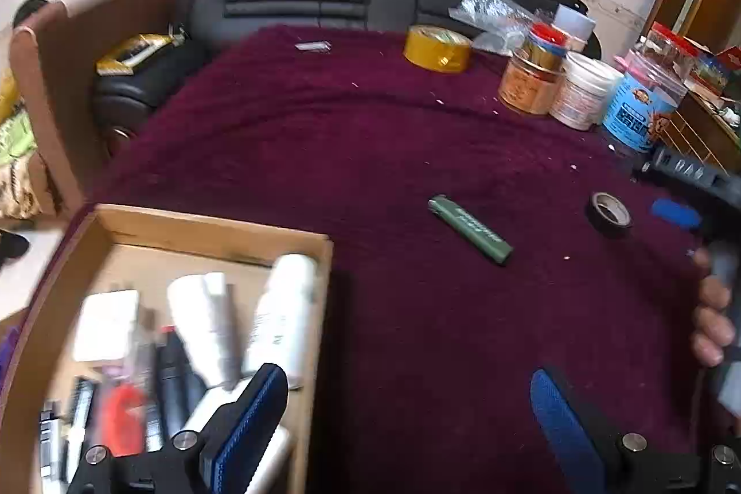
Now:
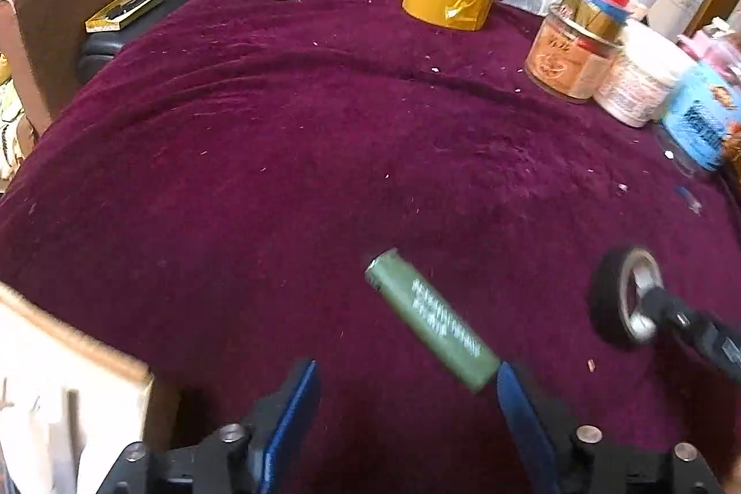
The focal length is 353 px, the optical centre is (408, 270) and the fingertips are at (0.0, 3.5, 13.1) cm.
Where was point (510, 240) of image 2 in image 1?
[504, 195]
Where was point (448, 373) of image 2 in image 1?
[482, 255]
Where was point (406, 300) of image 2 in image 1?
[454, 217]
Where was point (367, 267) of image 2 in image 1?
[428, 203]
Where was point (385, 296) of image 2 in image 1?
[441, 216]
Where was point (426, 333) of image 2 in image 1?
[467, 232]
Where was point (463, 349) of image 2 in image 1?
[490, 238]
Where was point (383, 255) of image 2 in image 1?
[435, 197]
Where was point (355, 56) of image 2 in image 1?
[386, 93]
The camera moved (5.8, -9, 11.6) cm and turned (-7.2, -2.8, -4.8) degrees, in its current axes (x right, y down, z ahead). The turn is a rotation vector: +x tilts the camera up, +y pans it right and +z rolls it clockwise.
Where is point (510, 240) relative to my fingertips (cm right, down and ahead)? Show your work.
In image 1: (504, 195)
Lens distortion: small
With the camera's turn undone = (504, 195) rotated by (7.2, 2.8, 4.8) degrees = (535, 155)
Shift in y = 155 - 240 = -85 px
Pixels from centre = 155 - 270 = -115 px
Depth = (focal length · move down - pixels from centre · move ahead) / shift = (353 · (-9) - (-115) · 11.6) / (-85) = (-3177 - (-1334)) / (-85) = -1843 / (-85) = 21.7 cm
Right of the camera ≈ 6.5 cm
Down from the camera ≈ -1.9 cm
Offset = (right, down, depth) - fingertips = (6.5, -1.9, 21.7) - (0.0, 3.5, 13.1) = (6.5, -5.4, 8.6) cm
Between the fingers? no
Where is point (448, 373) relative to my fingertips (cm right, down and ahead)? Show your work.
In image 1: (482, 255)
Lens distortion: small
With the camera's turn undone = (482, 255) rotated by (7.2, 2.8, 4.8) degrees = (504, 217)
Shift in y = 217 - 373 = -156 px
Pixels from centre = 217 - 270 = -53 px
Depth = (focal length · move down - pixels from centre · move ahead) / shift = (353 · (-9) - (-53) · 11.6) / (-156) = (-3177 - (-614.8)) / (-156) = -2562.2 / (-156) = 16.4 cm
Right of the camera ≈ 1.9 cm
Down from the camera ≈ 5.0 cm
Offset = (right, down, depth) - fingertips = (1.9, 5.0, 16.4) - (0.0, 3.5, 13.1) = (1.9, 1.5, 3.3) cm
Between the fingers? no
